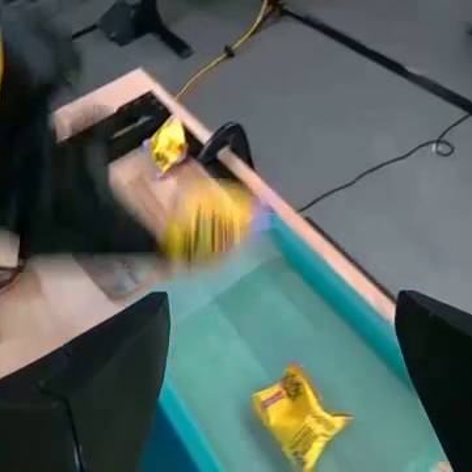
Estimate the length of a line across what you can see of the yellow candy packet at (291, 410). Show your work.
Actual size: about 6.3 cm
Edge pixels: (269, 388), (325, 443)
Apparent size = sqrt((325 - 269)^2 + (443 - 388)^2) = 78 px
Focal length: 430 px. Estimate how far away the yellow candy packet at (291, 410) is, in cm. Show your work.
Distance from the camera = focal length * actual size / apparent size = 430 * 6.3 / 78 = 34.7 cm
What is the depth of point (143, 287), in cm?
47.5
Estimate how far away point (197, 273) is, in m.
0.468
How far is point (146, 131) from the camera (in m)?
0.616
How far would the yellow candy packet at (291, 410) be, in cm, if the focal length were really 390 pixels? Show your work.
Distance from the camera = focal length * actual size / apparent size = 390 * 6.3 / 78 = 31.5 cm
